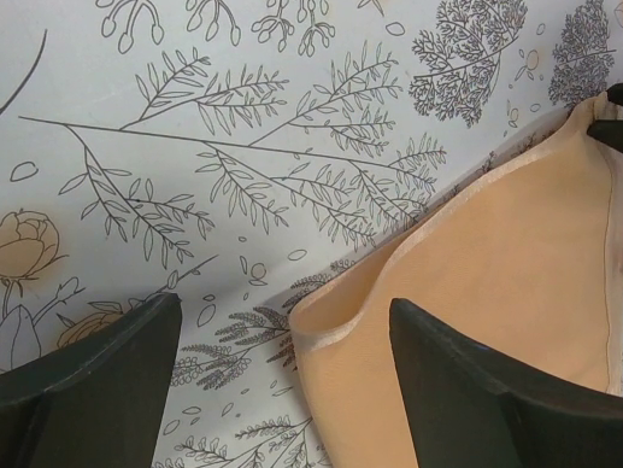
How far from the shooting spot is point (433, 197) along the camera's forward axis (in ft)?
0.685

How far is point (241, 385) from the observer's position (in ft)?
0.570

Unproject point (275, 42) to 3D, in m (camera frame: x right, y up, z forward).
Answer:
(-0.011, 0.060, 0.149)

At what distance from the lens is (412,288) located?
0.699 feet

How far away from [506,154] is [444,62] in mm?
64

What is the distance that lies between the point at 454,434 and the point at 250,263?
0.300ft

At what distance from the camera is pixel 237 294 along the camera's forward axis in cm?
16.3

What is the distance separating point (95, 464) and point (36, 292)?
2.42 inches

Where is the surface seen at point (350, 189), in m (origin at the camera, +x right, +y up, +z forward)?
(0.014, 0.017, 0.181)

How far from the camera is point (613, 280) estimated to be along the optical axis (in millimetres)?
336

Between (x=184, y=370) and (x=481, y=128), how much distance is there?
0.532 ft

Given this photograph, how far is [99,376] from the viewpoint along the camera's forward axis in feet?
0.279

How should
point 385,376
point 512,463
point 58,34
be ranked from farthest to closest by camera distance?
point 385,376 → point 58,34 → point 512,463

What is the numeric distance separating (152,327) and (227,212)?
4.8cm

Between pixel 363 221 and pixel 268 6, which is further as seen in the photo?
pixel 363 221

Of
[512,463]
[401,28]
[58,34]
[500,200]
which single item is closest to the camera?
[512,463]

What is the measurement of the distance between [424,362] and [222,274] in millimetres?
75

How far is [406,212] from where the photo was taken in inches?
7.93

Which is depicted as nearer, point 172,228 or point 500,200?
point 172,228

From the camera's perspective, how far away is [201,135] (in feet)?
0.468

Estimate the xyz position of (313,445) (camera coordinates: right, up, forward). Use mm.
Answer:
(1, -93, 204)

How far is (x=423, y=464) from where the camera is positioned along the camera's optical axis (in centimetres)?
11.2

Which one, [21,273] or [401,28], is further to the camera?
[401,28]
